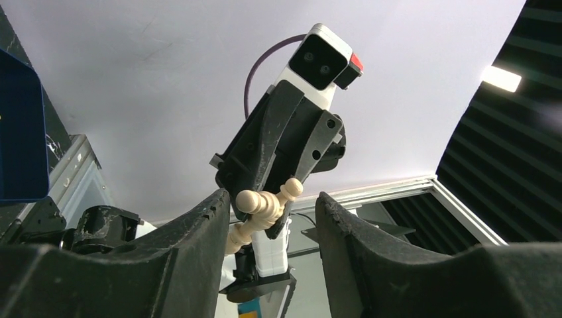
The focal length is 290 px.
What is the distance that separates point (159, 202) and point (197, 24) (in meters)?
0.463

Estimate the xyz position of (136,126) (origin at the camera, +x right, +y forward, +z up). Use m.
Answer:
(-0.302, 0.620, 0.076)

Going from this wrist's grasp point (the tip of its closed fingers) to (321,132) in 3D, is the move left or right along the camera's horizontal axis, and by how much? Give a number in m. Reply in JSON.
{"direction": "right", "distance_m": 0.040}

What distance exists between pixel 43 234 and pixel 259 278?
0.346 metres

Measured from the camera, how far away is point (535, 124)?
224.5cm

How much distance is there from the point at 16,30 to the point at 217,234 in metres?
0.590

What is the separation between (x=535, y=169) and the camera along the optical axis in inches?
89.84

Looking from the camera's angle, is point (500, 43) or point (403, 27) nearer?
point (403, 27)

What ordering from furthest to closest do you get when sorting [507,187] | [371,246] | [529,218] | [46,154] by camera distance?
[507,187] → [529,218] → [46,154] → [371,246]

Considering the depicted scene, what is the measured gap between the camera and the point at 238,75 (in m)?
0.598

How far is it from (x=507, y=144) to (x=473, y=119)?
1.321 ft

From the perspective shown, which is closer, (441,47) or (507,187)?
(441,47)

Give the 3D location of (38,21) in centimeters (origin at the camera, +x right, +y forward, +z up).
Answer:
(-39.6, 47.3, 23.4)

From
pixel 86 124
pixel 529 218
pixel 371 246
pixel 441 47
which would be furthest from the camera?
pixel 529 218

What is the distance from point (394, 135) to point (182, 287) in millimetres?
798

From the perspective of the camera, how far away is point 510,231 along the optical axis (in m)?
2.468

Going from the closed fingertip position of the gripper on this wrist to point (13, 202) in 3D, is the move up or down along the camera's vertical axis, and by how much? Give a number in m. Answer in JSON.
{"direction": "down", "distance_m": 0.030}

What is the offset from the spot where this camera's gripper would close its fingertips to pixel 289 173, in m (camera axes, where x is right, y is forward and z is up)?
(0.012, 0.067, 0.009)

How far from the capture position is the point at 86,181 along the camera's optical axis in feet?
1.968

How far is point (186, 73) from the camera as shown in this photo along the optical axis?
57.4cm

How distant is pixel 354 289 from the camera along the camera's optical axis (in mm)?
77

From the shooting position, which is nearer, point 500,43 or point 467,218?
point 500,43

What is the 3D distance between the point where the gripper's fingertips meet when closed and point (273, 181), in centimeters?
7.7

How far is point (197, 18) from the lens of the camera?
521mm

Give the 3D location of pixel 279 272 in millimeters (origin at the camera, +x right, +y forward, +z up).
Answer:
(7, 529, -205)

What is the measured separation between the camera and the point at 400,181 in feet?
2.961

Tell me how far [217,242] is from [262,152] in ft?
0.288
